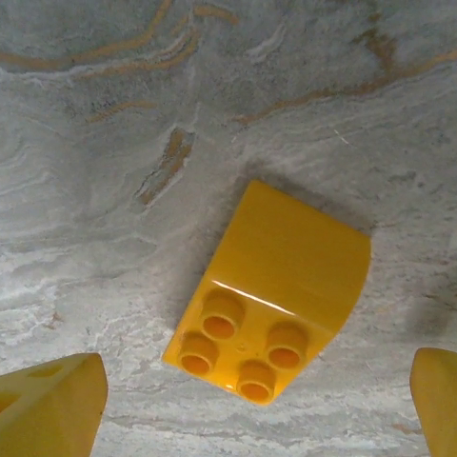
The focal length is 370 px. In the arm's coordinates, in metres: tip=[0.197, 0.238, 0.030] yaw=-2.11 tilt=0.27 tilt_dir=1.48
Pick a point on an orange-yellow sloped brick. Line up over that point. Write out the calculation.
Orange-yellow sloped brick: at (268, 290)
Going straight down, the gripper lands at: (259, 369)
Gap right in the picture ≈ 0.002 m
Gap up in the picture ≈ 0.027 m
Picture right, in the arm's axes = (cos(yaw), sin(yaw)) = (cos(-2.11), sin(-2.11)) = (-0.513, -0.858)
Picture up, in the arm's axes = (-sin(yaw), cos(yaw)) = (0.858, -0.513)
Move = gap right × picture right + gap up × picture up = 0.002 × (-0.513, -0.858) + 0.027 × (0.858, -0.513) = (0.022, -0.016) m
Goal = tip + move = (0.197, 0.238) + (0.022, -0.016) = (0.219, 0.222) m
Length of the move = √(0.022² + (-0.016)²) = 0.027 m
Lined up before moving (within 0.02 m)? 0.027 ≥ 0.02, so no
